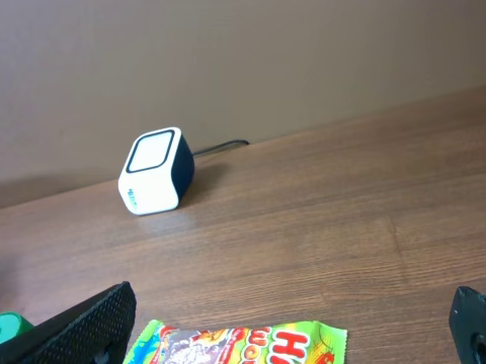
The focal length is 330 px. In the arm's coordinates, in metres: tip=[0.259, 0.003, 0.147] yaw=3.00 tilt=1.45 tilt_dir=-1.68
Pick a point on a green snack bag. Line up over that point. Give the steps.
Green snack bag: at (303, 343)
Spot straight below the gripper: below the picture
Error right in the picture ≈ -0.029 m
Error up in the picture ≈ 0.077 m
Picture right, in the arm's axes = (cos(yaw), sin(yaw)) = (cos(3.00), sin(3.00)) = (-0.990, 0.141)
Picture up, in the arm's axes = (-sin(yaw), cos(yaw)) = (-0.141, -0.990)
Move = error right × picture right + error up × picture up = -0.029 × (-0.990, 0.141) + 0.077 × (-0.141, -0.990) = (0.018, -0.080) m
New position = tip + move = (0.259, 0.003) + (0.018, -0.080) = (0.277, -0.077) m
Length of the move = √(0.018² + (-0.080)²) = 0.082 m
Lined up to begin with (within 0.02 m)? 0.082 ≥ 0.02, so no
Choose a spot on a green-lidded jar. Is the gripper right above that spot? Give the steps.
Green-lidded jar: at (6, 325)
Spot straight below the gripper: below the picture
Error right in the picture ≈ -0.240 m
Error up in the picture ≈ 0.085 m
Picture right, in the arm's axes = (cos(yaw), sin(yaw)) = (cos(3.00), sin(3.00)) = (-0.990, 0.141)
Picture up, in the arm's axes = (-sin(yaw), cos(yaw)) = (-0.141, -0.990)
Move = error right × picture right + error up × picture up = -0.240 × (-0.990, 0.141) + 0.085 × (-0.141, -0.990) = (0.226, -0.118) m
New position = tip + move = (0.259, 0.003) + (0.226, -0.118) = (0.485, -0.115) m
Length of the move = √(0.226² + (-0.118)²) = 0.255 m
Lined up (within 0.02 m)? 0.255 ≥ 0.02, so no
